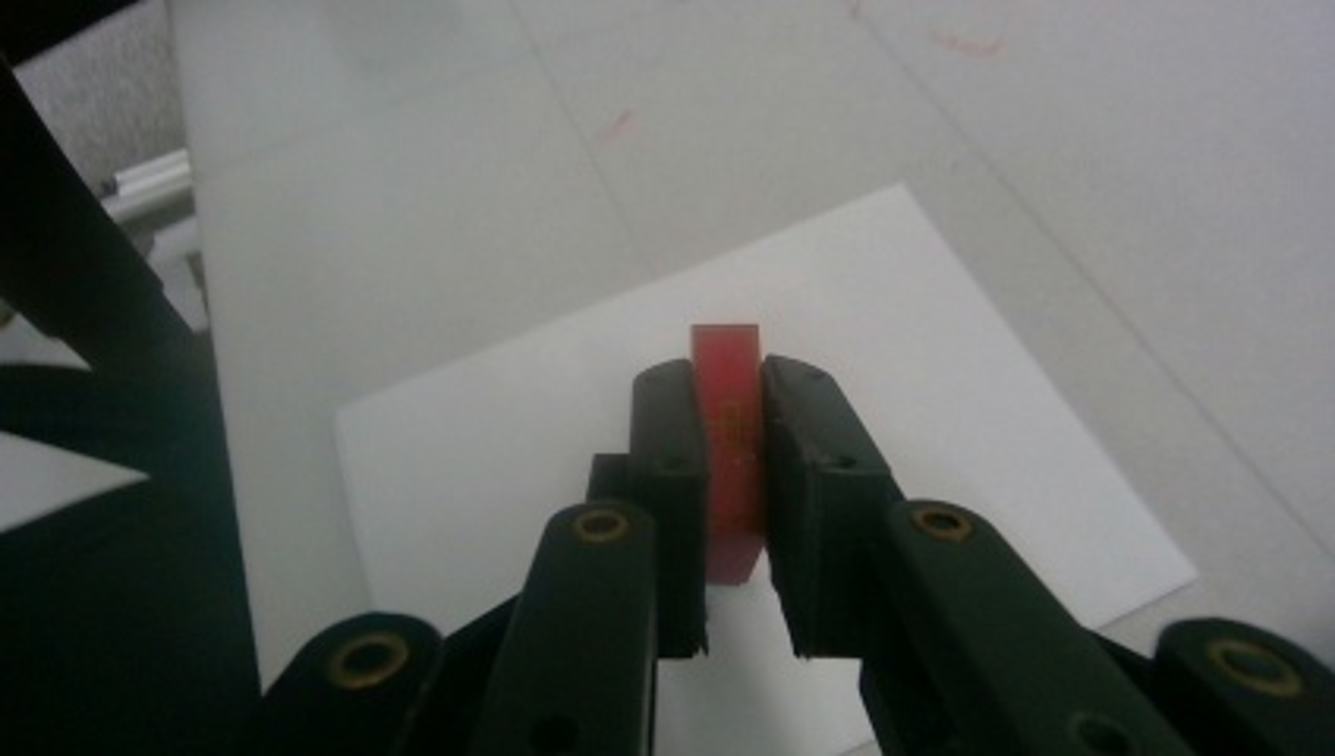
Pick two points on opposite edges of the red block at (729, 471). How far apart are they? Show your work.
Actual size ≈ 3.9 cm
Opposite edges: (726, 325), (733, 583)
Apparent size = √((733 − 726)² + (583 − 325)²) = 258 px
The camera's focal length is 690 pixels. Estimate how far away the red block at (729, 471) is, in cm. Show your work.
Distance from the camera = focal length × actual size / apparent size = 690 × 3.9 / 258 = 10.4 cm
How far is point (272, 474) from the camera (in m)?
0.154
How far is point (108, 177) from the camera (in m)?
0.971
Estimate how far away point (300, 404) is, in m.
0.160
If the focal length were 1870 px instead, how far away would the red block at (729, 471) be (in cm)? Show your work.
Distance from the camera = focal length × actual size / apparent size = 1870 × 3.9 / 258 = 28.3 cm
